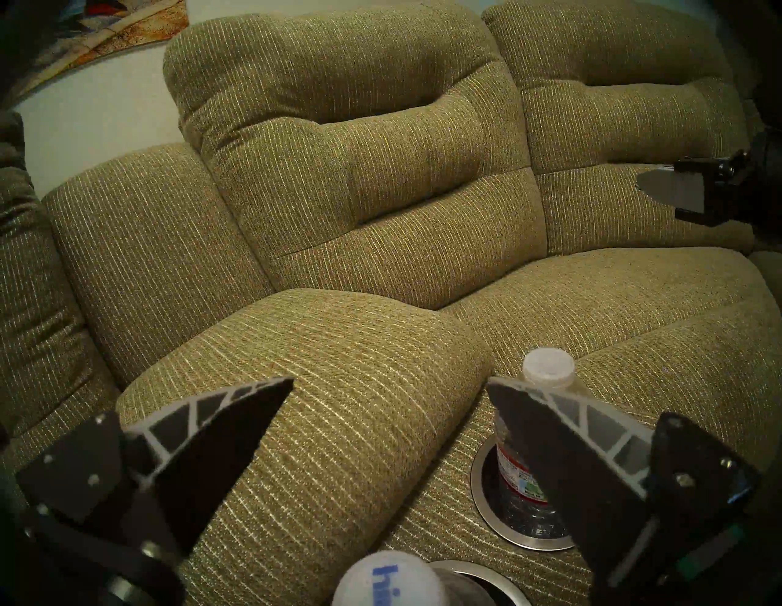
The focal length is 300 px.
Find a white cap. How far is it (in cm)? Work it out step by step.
Position in the image: (549, 367)
Edges: (522, 368), (575, 368)
Size in the image = 575 - 522 = 53 px
Real size: about 2.7 cm
Distance from the camera = focal length * real size / size in the image = 300 * 2.7 / 53 = 15.3 cm
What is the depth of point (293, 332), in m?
0.300
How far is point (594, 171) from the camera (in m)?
0.622
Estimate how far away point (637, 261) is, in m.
0.539
